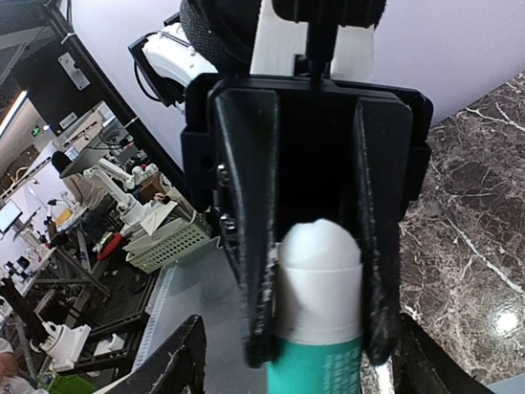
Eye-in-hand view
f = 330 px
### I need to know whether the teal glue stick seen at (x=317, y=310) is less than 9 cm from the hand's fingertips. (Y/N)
Y

